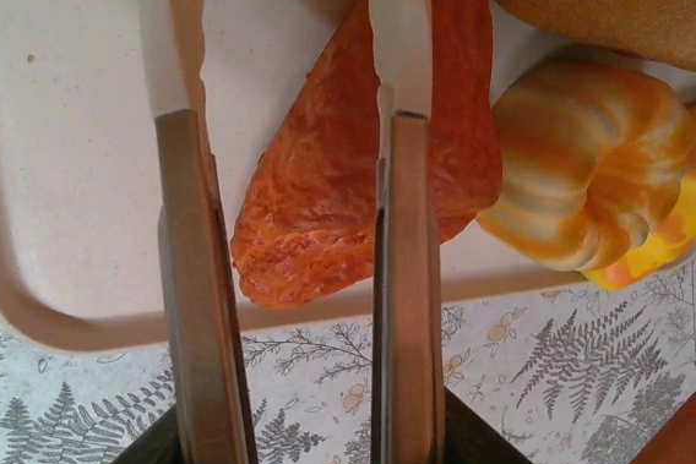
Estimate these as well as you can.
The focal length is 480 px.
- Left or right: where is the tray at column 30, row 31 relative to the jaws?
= left
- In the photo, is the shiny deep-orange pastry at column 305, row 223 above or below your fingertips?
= above
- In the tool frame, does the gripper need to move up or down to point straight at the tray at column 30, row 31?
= up
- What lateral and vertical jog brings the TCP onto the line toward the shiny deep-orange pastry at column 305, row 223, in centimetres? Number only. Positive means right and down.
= [-0.2, -0.9]
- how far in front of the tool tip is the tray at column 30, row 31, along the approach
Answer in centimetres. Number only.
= 8.3
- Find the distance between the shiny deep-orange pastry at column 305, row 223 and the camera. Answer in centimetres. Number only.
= 15.6
